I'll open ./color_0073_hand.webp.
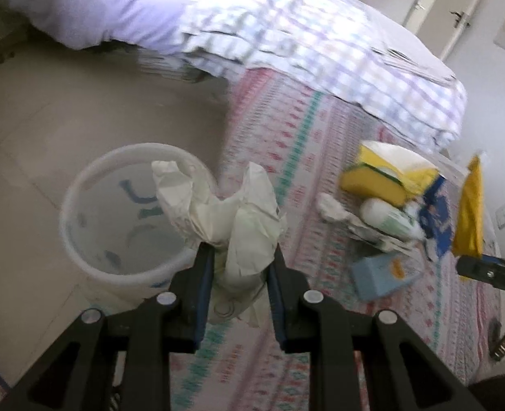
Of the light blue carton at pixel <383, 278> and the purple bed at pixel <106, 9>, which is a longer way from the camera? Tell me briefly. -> My answer is the purple bed.
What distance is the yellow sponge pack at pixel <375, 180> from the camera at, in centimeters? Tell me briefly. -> Somewhere near 29.5 cm.
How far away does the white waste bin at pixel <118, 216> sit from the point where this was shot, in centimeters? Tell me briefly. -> 34.8 cm.
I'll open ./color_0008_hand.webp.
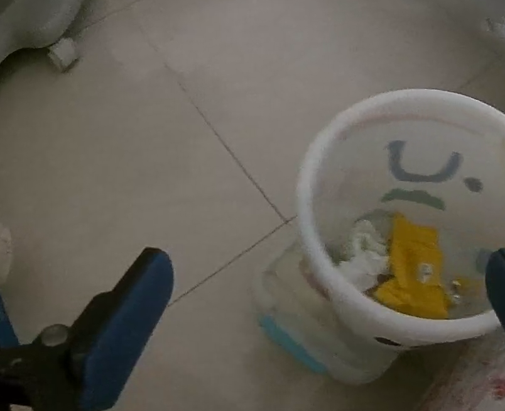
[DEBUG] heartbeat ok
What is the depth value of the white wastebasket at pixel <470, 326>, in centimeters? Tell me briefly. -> Close to 18.1 cm.
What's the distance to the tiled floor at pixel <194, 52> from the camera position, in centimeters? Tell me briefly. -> 67.0 cm, roughly.
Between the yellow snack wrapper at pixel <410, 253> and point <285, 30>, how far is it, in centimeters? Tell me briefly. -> It's about 51.5 cm.
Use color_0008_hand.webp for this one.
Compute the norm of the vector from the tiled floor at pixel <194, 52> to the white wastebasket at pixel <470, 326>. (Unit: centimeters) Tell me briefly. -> Roughly 64.1 cm.
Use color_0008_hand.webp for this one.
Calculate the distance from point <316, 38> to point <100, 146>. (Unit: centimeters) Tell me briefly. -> I get 43.9 cm.
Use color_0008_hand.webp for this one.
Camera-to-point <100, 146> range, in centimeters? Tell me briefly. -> Around 60.0 cm.
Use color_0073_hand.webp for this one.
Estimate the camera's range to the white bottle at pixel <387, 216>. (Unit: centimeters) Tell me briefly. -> Estimated at 30.2 cm.
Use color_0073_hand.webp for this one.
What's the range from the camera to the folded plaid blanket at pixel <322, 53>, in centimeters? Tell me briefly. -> Estimated at 41.3 cm.
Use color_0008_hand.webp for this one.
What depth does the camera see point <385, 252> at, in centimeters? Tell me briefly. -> Close to 36.1 cm.
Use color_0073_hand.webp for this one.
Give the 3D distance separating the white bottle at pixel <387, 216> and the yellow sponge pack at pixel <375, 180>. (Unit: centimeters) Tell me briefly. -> Straight line: 5.3 cm.
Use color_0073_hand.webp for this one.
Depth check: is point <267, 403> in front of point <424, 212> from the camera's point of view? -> Yes
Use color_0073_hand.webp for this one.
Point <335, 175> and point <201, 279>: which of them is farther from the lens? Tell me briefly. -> Point <335, 175> is further.
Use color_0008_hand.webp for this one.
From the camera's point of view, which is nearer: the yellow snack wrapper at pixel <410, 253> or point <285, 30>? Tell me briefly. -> Looks like the yellow snack wrapper at pixel <410, 253>.
